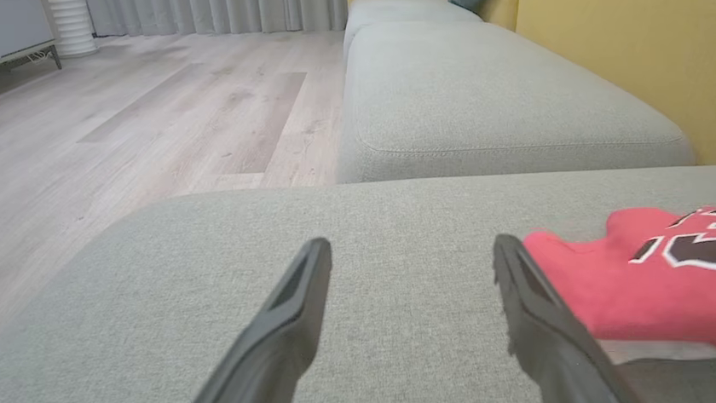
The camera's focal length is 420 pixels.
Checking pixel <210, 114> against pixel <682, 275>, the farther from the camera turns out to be pixel <210, 114>.
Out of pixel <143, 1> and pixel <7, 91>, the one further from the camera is pixel <143, 1>.
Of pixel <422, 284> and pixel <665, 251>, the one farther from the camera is pixel <422, 284>.
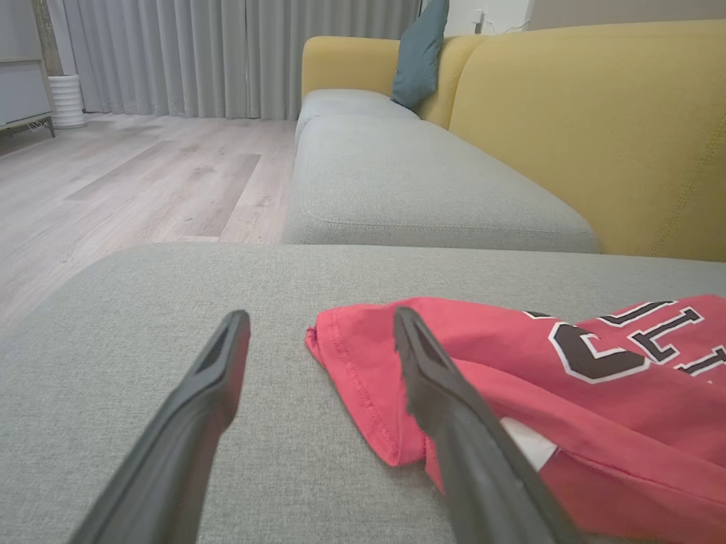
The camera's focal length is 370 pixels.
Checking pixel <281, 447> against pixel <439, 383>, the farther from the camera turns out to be pixel <281, 447>.
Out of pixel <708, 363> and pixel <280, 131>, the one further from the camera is pixel <280, 131>.
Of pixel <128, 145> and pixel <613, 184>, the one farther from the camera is pixel <128, 145>.
